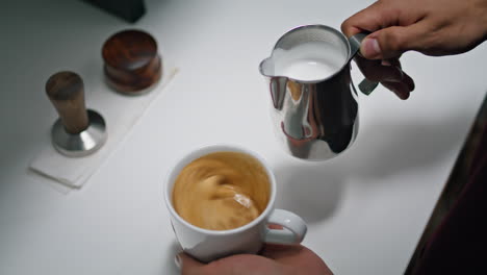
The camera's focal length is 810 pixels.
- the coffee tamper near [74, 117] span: 86 mm
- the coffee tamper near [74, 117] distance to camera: 792 mm
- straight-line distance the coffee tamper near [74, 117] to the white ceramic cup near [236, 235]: 235 mm
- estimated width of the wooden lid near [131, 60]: 57 mm
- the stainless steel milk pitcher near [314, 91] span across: 88 mm
